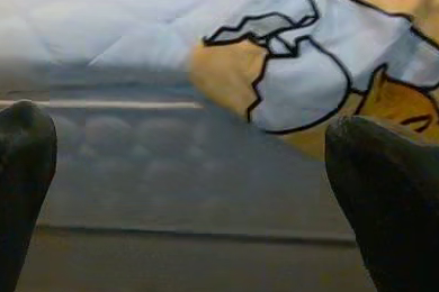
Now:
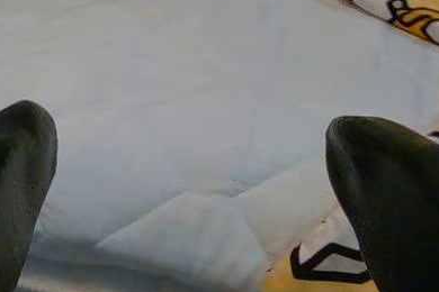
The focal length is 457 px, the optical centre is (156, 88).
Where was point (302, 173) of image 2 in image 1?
[207, 4]
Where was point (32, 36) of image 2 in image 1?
out of view
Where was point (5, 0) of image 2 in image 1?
out of view
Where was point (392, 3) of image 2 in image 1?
out of view
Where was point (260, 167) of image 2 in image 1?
[183, 6]
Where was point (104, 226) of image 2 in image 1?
[93, 51]
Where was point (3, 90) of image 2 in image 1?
out of view
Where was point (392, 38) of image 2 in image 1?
out of view
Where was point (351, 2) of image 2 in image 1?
out of view
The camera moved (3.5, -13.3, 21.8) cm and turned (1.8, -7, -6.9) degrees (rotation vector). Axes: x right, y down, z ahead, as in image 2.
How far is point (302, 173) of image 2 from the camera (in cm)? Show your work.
In image 1: (207, 4)
Lens distortion: small
With the camera's turn undone = (207, 4) rotated by (-1.8, 7, 6.9) degrees = (273, 27)
Shift in y = 27 - 173 = -146 px
Pixels from centre = 27 - 88 = -61 px
Depth = (focal length · move down - pixels from centre · move ahead) / shift = (457 · (-13.3) - (-61) · 21.8) / (-146) = (-6078.1 - (-1329.8)) / (-146) = -4748.3 / (-146) = 32.5 cm
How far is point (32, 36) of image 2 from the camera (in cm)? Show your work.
In image 1: out of view, so can't triangulate
Depth ≈ 52.1 cm
